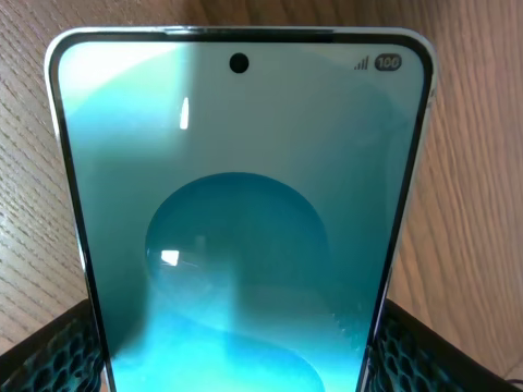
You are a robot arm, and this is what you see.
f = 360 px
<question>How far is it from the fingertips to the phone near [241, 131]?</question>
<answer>around 2.1 inches</answer>
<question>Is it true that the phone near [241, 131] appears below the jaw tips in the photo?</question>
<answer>no</answer>
